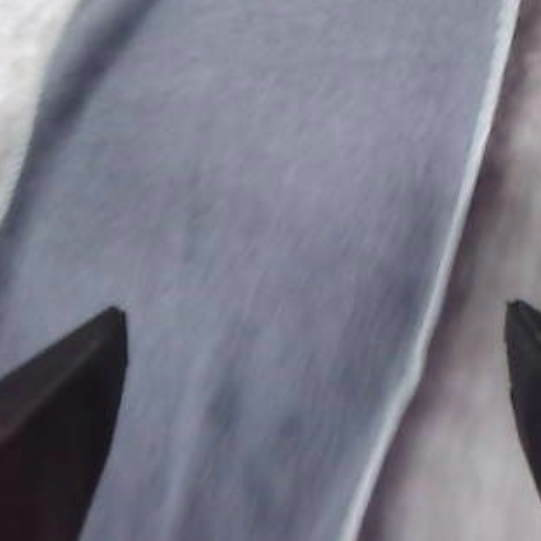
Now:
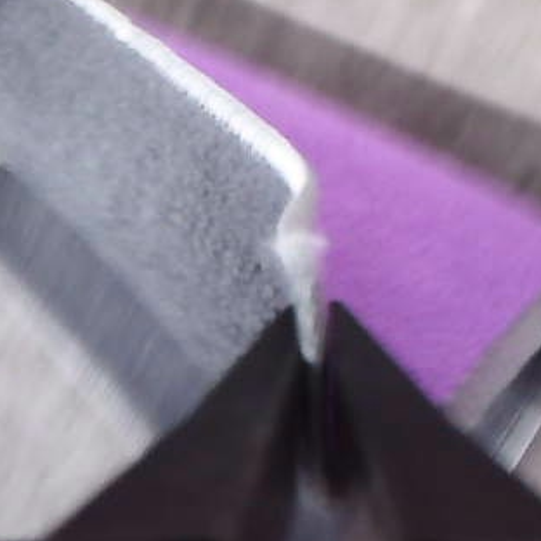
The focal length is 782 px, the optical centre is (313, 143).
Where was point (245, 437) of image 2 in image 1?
on the gripper
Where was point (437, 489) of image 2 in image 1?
on the gripper
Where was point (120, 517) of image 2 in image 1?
on the gripper
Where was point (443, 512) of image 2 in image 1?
on the gripper
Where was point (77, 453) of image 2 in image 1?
out of view
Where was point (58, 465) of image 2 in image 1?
out of view
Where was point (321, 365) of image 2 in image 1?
on the gripper
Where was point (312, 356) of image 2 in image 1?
on the gripper
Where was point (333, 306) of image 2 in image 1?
on the gripper
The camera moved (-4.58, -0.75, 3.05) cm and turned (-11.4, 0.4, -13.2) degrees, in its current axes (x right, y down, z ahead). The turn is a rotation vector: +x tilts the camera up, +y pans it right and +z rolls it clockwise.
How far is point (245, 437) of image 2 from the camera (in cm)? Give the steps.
Same point in image 1: it moves with the camera, so can't triangulate
Estimated depth ≈ 8.3 cm
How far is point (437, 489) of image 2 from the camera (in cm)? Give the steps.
Same point in image 1: it moves with the camera, so can't triangulate
Estimated depth ≈ 7.4 cm
